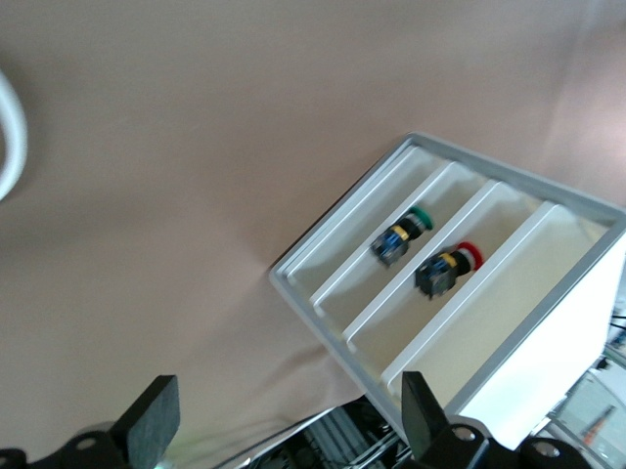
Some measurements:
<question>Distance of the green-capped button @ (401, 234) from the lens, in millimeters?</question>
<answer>447 mm</answer>
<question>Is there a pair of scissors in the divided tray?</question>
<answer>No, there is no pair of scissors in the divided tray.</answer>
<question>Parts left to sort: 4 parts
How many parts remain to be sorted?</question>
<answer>4 parts</answer>
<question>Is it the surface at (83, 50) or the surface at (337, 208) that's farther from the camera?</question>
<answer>The surface at (337, 208)</answer>
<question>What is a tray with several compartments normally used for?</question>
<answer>Sorting and storing small items.</answer>
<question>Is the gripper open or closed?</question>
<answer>It is open.</answer>
